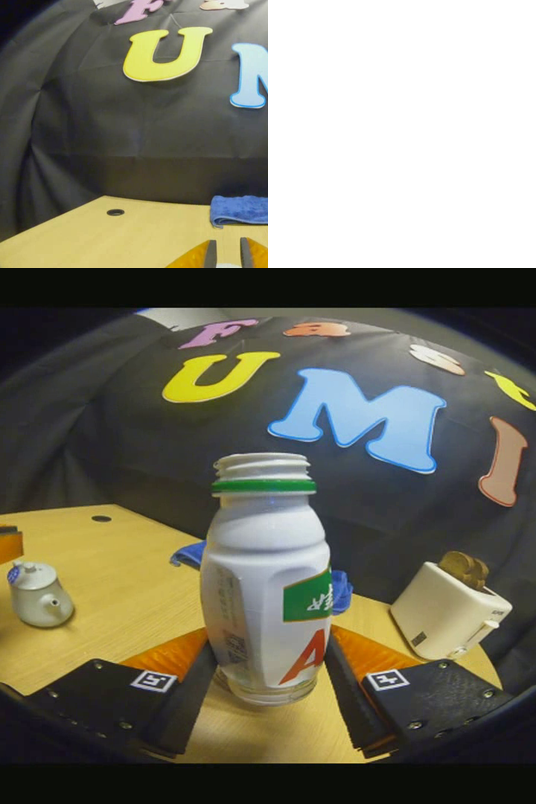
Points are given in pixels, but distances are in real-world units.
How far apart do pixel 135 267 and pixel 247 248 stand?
0.806 ft

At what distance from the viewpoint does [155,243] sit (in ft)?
1.064

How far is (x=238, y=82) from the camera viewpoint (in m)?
0.542

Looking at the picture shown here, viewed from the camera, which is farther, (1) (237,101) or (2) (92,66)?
(2) (92,66)

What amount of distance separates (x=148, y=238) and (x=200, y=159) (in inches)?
13.44

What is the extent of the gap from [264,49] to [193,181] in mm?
675

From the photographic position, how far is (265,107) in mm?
480

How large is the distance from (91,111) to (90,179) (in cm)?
30.7

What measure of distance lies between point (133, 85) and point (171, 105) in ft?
0.617

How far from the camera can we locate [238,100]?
0.527m

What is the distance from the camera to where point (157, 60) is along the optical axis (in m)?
0.676

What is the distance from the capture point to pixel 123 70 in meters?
0.715

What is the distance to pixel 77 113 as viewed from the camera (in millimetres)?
753

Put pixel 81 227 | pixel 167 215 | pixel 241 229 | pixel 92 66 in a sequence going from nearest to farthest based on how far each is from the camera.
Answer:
pixel 241 229, pixel 81 227, pixel 167 215, pixel 92 66

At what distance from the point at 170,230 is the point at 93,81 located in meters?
0.707

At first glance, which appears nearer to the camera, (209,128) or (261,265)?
(261,265)

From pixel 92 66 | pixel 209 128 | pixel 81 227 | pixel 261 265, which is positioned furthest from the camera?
pixel 92 66

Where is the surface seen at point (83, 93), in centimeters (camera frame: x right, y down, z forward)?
(-24.5, -20.0, 76.0)

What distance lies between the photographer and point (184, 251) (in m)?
0.274

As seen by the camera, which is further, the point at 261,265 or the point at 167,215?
the point at 167,215

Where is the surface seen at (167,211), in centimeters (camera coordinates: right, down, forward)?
(9.2, 28.2, 51.8)

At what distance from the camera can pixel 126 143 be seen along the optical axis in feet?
2.181

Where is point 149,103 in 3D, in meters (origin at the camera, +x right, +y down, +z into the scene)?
(0.052, -0.125, 0.657)
